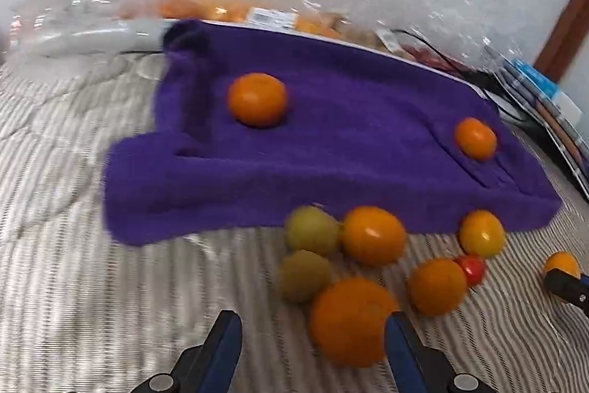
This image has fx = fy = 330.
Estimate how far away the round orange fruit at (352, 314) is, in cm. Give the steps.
Real size ≈ 3.9 cm
Edges: (338, 365), (363, 278)
Size in pixels = √((363 - 338)² + (365 - 278)²) = 91 px
Distance = focal length × real size / size in pixels = 330 × 3.9 / 91 = 14.1 cm
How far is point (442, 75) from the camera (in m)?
0.348
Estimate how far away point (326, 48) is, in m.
0.300
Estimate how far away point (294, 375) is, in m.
0.137
